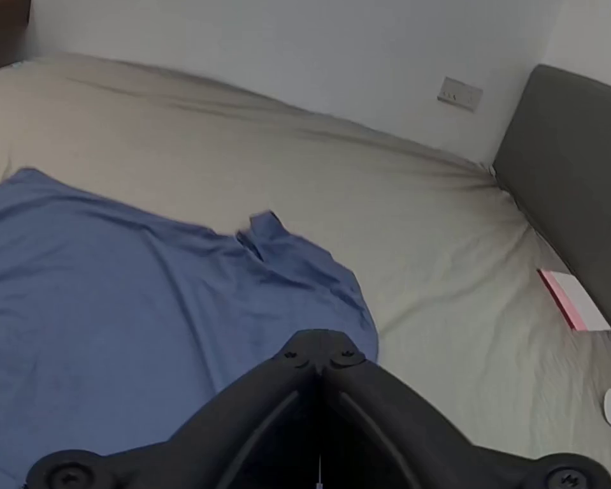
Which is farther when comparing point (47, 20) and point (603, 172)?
point (47, 20)

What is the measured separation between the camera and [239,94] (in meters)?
1.26

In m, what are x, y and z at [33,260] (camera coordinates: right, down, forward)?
(-0.398, 0.041, 0.439)

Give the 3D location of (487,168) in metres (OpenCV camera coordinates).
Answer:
(0.774, -0.302, 1.385)

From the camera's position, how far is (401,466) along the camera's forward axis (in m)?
0.06

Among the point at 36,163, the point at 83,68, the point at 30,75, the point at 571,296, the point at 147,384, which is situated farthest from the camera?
the point at 83,68

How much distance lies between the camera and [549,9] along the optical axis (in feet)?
3.25

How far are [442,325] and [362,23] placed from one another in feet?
3.62

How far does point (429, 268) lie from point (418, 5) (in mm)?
1006

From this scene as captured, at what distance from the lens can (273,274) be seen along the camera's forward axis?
1.826ft

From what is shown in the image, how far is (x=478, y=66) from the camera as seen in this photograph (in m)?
1.18

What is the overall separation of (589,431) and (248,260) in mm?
631

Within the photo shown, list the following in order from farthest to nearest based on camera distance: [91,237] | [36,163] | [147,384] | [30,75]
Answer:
[30,75] > [36,163] > [91,237] > [147,384]

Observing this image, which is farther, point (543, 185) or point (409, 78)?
point (409, 78)

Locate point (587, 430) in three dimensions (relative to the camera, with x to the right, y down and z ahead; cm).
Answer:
(44.4, 32.8, 42.5)

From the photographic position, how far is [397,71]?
1.23 metres

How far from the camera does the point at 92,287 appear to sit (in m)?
0.45

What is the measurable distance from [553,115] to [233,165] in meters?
1.05

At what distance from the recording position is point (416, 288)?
2.098 feet

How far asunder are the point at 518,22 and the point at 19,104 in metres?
1.76

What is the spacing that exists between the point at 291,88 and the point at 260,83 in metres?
0.12

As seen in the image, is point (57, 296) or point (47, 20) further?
point (47, 20)

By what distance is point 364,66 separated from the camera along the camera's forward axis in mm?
1236
